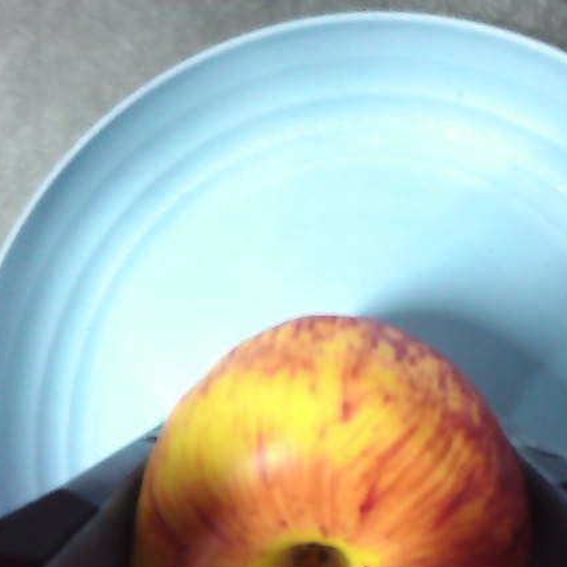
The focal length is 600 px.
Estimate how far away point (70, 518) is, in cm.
8.7
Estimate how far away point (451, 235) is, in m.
0.147
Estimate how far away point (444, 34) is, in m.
0.134
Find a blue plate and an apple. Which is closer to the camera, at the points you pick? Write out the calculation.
Blue plate: pixel (439, 176), depth ≈ 14.8 cm
Apple: pixel (335, 459), depth ≈ 8.0 cm
Compare the depths: 8.0 < 14.8
Closer to the camera: apple
